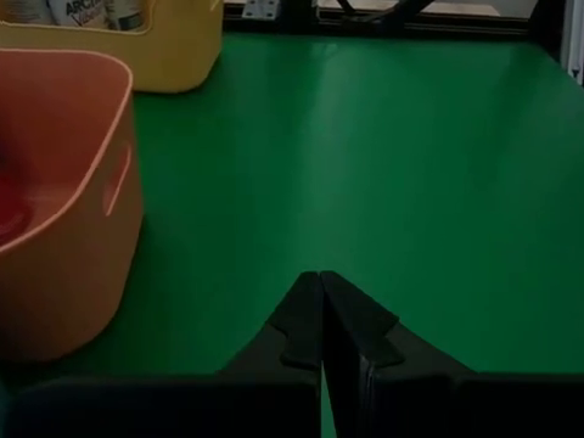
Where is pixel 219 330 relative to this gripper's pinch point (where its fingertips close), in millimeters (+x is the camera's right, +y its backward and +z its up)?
(-55, -151, -54)

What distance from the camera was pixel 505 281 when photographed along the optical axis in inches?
11.86

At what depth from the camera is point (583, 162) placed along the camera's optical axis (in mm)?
407

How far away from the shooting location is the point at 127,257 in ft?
0.873

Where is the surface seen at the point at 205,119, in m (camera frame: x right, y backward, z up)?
(-0.095, -0.428, 0.108)

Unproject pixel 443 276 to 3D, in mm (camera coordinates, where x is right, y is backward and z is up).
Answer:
(114, -301, -44)

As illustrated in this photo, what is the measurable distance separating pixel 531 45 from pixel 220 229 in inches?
22.30

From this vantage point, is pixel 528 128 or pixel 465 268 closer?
pixel 465 268

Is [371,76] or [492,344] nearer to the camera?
[492,344]

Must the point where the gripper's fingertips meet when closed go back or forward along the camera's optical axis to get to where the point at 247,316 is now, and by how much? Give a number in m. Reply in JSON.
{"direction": "forward", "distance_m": 0.159}

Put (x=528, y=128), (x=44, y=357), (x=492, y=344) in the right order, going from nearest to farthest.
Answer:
(x=44, y=357) < (x=492, y=344) < (x=528, y=128)

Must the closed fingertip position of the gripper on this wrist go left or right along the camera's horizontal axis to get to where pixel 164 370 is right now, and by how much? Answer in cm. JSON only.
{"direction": "left", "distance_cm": 8.5}

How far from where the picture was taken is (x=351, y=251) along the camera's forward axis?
1.027 ft

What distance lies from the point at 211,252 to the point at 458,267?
19.2 centimetres

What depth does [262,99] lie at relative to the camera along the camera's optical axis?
0.463 m

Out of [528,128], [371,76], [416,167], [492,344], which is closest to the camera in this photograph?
[492,344]

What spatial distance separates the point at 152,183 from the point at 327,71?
0.287 meters

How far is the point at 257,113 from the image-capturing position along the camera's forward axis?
44.2 cm

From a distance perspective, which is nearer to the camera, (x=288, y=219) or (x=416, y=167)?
(x=288, y=219)

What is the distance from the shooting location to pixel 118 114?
0.217 meters

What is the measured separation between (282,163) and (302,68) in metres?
0.201

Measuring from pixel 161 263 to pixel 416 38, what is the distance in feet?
1.708

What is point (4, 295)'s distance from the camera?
171 millimetres

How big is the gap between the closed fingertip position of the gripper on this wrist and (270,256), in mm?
197

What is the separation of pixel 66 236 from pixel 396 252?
0.233m

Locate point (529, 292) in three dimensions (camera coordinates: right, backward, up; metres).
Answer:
(0.176, -0.295, -0.055)

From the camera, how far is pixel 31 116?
0.907ft
